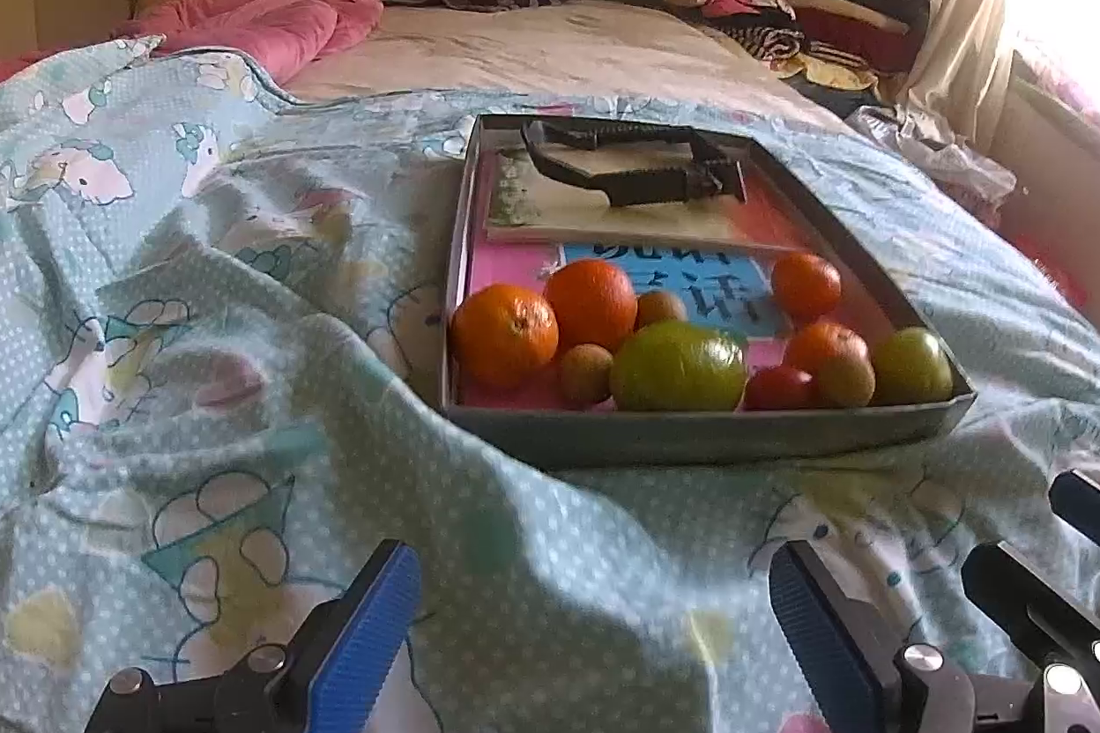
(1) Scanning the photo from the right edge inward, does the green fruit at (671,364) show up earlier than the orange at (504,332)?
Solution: yes
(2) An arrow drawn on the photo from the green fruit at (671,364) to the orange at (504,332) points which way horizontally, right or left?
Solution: left
